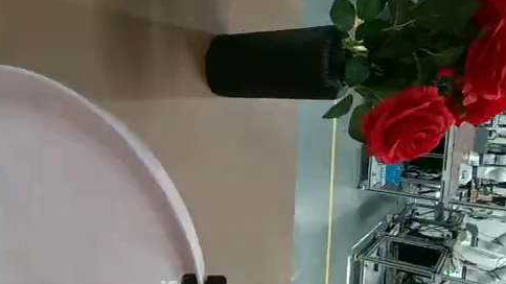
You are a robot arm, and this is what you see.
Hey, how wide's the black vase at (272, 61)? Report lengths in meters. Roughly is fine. 0.09 m, roughly.
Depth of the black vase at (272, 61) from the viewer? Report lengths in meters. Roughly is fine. Looks like 0.53 m.
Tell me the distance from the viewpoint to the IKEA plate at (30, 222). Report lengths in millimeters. Maybe 180 mm.
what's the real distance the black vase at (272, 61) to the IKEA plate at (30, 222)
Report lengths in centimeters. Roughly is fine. Around 41 cm.
